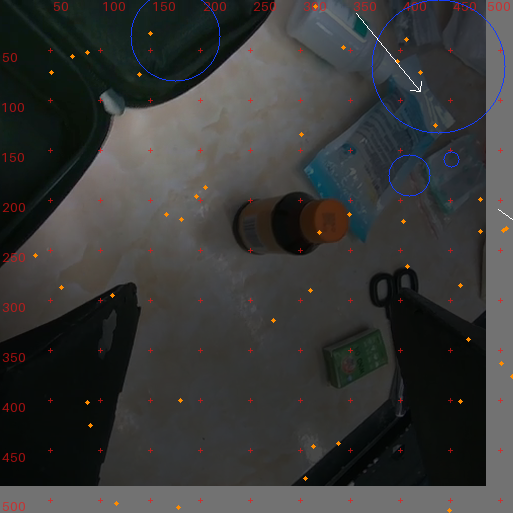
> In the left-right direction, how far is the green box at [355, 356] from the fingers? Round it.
right: 3 inches
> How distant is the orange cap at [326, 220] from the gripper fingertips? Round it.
5 inches
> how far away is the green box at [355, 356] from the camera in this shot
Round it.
15 inches
